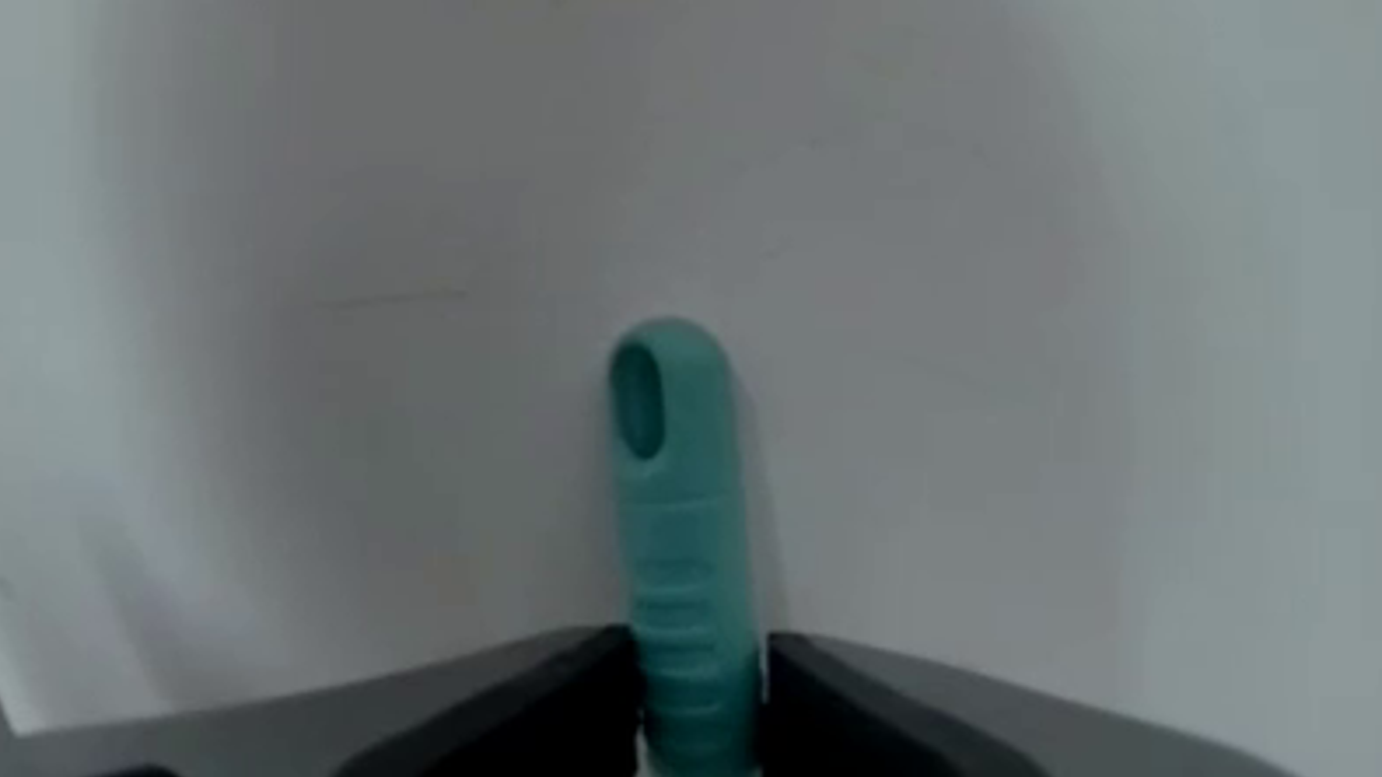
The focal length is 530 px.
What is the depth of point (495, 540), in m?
0.11
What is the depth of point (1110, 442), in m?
0.10
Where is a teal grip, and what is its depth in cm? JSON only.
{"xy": [677, 456], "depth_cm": 9.4}
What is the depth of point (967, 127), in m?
0.10
